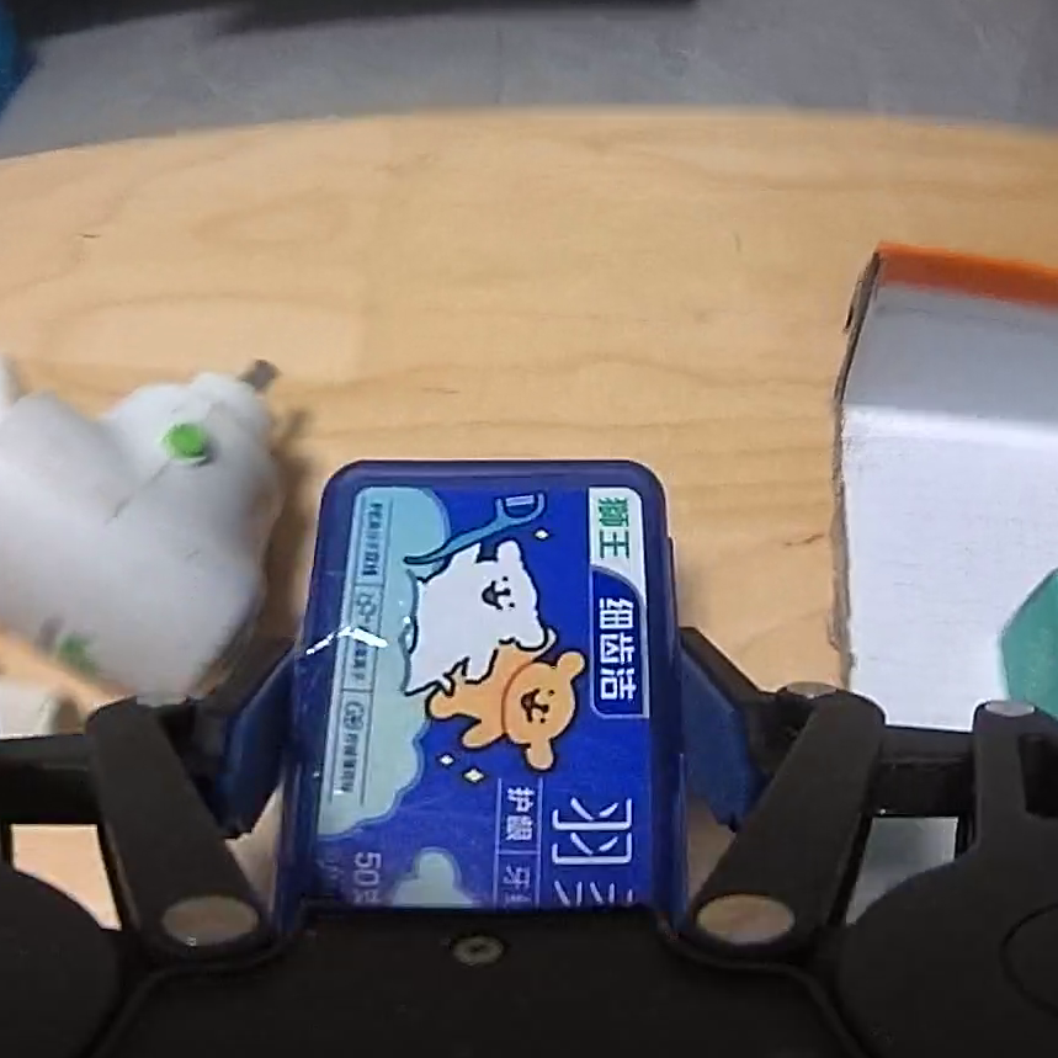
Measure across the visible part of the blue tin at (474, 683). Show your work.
Physical size ≈ 5.1 cm
Endpoints: (295, 680), (677, 687)
Size in the image = √((677 − 295)² + (687 − 680)²) = 382 px
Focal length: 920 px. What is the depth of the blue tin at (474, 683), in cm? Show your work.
Depth = focal length × physical size ÷ size in the image = 920 × 5.1 ÷ 382 = 12.3 cm
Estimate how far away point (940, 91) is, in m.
0.931
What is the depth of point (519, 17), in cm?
105.8
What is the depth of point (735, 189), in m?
0.254
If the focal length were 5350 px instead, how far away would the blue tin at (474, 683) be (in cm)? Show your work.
Depth = focal length × physical size ÷ size in the image = 5350 × 5.1 ÷ 382 = 71.4 cm
